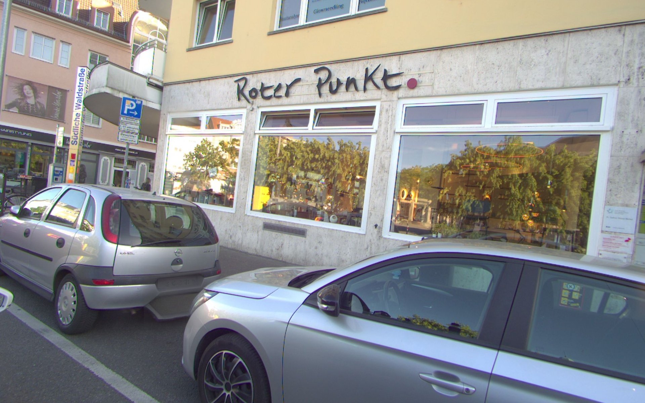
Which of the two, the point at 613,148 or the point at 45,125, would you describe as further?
the point at 45,125

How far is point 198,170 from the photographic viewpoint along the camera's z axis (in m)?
9.68

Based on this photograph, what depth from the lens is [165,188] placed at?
10.2 meters

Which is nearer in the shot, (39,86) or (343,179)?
(343,179)

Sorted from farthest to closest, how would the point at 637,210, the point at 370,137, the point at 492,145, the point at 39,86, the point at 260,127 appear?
the point at 39,86
the point at 260,127
the point at 370,137
the point at 492,145
the point at 637,210

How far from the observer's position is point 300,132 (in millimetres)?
7504

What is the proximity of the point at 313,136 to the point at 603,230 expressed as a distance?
5.32 metres

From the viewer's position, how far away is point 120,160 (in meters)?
26.1

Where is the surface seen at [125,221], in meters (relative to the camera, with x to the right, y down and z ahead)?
(-1.98, 0.10, 3.30)

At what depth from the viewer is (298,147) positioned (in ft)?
52.8

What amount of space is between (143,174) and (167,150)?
59.4ft

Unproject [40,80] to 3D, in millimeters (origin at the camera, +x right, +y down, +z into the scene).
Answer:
(-18440, -8129, 21557)

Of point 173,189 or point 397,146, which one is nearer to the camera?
point 397,146

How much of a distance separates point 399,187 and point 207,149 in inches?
296

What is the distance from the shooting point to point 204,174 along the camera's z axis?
37.5ft

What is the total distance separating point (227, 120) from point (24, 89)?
723 inches

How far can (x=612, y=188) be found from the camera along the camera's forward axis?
4726mm

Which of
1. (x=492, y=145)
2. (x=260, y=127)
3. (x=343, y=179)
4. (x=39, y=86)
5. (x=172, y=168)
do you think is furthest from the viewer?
(x=39, y=86)

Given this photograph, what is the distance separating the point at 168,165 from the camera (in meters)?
10.2

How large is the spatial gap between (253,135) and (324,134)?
203 centimetres

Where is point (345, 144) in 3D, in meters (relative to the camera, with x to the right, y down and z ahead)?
(0.81, -2.34, 12.23)

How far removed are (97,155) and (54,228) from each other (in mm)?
24821

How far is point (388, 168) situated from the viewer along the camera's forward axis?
6407 millimetres
